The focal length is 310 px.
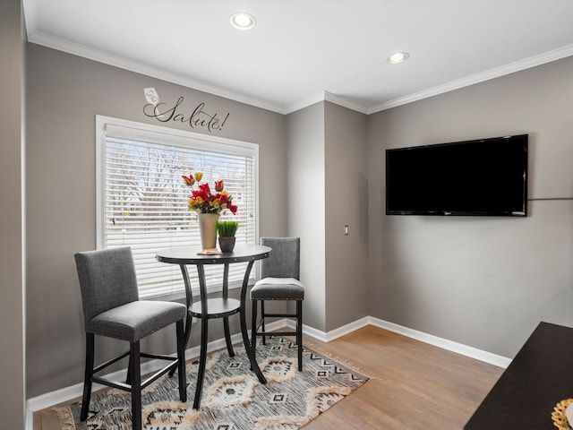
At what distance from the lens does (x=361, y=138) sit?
3.70m

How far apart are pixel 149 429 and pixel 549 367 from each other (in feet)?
7.16

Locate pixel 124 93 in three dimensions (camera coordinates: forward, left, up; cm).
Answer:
(257, 133, 100)

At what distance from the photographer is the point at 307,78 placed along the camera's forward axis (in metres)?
2.94

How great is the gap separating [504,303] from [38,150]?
3.89m

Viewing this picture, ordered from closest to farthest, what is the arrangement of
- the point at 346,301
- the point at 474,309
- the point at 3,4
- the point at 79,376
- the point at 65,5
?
the point at 3,4, the point at 65,5, the point at 79,376, the point at 474,309, the point at 346,301

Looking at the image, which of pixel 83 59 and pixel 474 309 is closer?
pixel 83 59

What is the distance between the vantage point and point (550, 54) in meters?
2.46

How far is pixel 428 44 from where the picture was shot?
92.0 inches

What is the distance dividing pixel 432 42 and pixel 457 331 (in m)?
2.58

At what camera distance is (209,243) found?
2340mm

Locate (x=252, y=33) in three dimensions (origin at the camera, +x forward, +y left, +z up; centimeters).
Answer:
(219, 24, 127)

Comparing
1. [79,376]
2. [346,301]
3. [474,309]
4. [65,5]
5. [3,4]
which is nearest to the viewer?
[3,4]

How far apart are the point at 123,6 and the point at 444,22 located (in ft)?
6.75

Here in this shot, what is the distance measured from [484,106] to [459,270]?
5.10 ft

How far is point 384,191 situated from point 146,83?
8.71 feet

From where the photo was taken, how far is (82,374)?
7.67ft

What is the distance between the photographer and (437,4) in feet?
6.19

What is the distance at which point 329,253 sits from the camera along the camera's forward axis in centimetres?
333

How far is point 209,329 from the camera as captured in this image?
3.08 m

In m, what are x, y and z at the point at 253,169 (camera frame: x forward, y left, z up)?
(3.47, 0.36, 0.50)

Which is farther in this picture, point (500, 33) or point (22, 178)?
point (500, 33)
